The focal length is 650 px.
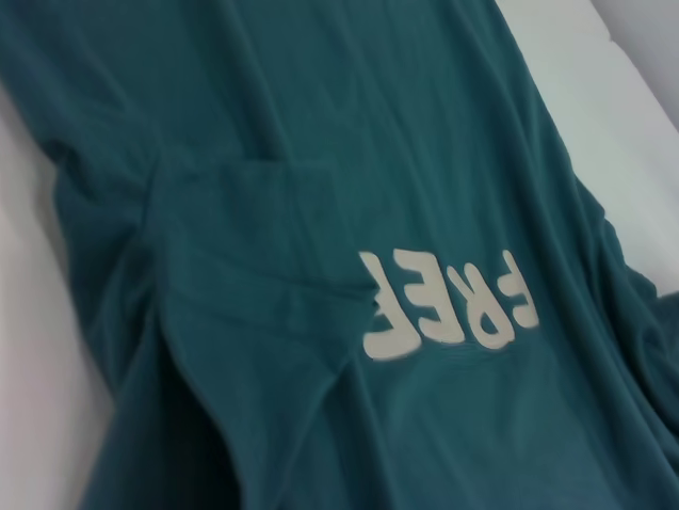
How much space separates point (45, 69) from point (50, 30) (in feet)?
0.073

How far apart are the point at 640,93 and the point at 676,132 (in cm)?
6.9

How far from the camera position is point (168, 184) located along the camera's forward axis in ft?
0.803

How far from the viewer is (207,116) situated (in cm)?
29.8

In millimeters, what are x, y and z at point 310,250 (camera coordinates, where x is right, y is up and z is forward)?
(-12, 2, 276)

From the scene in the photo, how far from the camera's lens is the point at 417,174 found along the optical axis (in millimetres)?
385

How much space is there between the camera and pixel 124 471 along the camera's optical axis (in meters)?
0.192

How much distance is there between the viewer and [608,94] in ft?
2.312

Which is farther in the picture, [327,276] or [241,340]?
[327,276]

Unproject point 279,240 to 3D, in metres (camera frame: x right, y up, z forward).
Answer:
(-0.025, 0.006, 0.271)

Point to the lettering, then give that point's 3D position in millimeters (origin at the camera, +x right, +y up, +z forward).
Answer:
[394,343], at (26, -41, 302)

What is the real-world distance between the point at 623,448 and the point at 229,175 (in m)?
0.261

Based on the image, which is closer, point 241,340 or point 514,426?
point 241,340

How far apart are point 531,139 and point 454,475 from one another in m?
0.293

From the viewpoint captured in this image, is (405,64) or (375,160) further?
(405,64)

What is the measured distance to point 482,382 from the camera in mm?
327

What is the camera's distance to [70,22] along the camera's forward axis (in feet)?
0.848

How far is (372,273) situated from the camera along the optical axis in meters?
0.319
